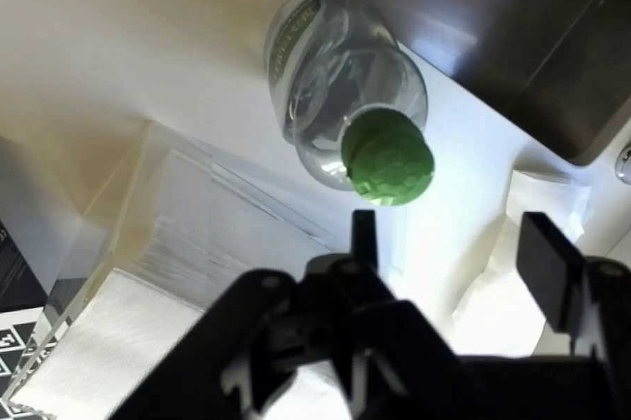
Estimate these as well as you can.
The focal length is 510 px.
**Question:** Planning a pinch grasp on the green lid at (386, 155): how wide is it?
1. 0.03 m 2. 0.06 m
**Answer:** 1.

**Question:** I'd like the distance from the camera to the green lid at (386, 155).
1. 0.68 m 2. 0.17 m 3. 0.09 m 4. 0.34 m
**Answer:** 2.

